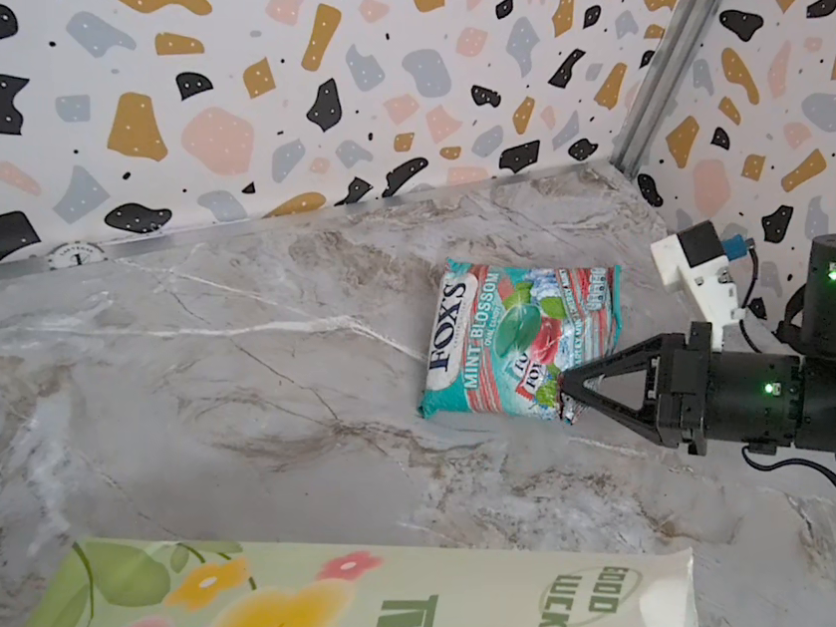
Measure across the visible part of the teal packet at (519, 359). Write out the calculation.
Real size ≈ 12.4 cm
Edges: (517, 415), (523, 268)
Apparent size = √((523 − 517)² + (415 − 268)²) = 147 px
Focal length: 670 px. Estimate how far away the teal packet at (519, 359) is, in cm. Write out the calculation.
Distance from the camera = focal length × real size / apparent size = 670 × 12.4 / 147 = 56.5 cm
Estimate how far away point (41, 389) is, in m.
0.436
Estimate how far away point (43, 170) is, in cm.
48.1
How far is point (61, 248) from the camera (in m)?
0.523
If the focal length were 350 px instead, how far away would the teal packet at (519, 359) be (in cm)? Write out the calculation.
Distance from the camera = focal length × real size / apparent size = 350 × 12.4 / 147 = 29.5 cm
